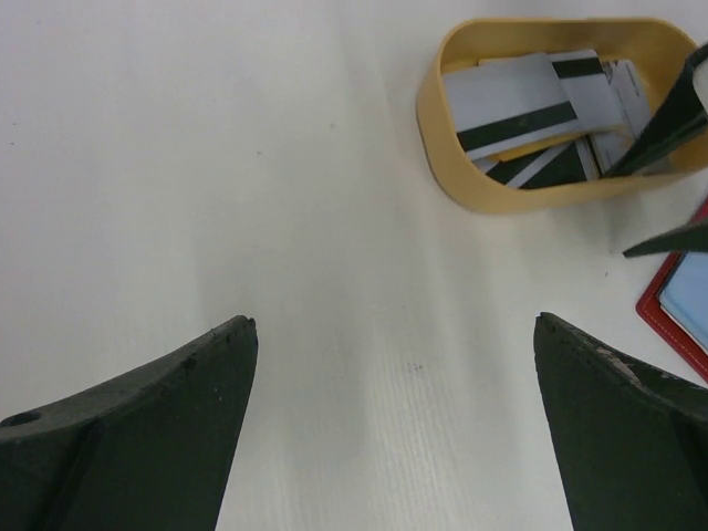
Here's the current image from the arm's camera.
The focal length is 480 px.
What is the direct line distance between the spot at pixel column 695, row 509 and the spot at pixel column 293, row 316?
A. 4.0 inches
B. 7.6 inches
C. 14.4 inches
B.
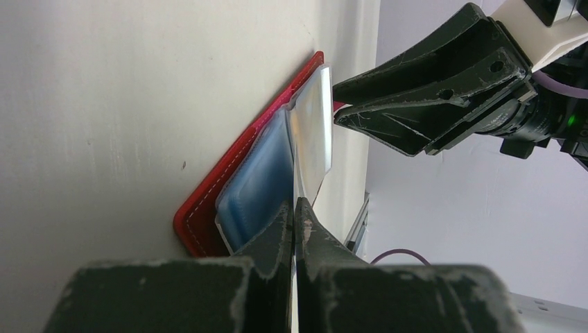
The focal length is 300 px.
What is the direct line distance between the spot at pixel column 418, row 247 and the spot at pixel column 211, row 29?
A. 7.4 inches
B. 11.2 inches
C. 25.5 inches
D. 16.9 inches
C.
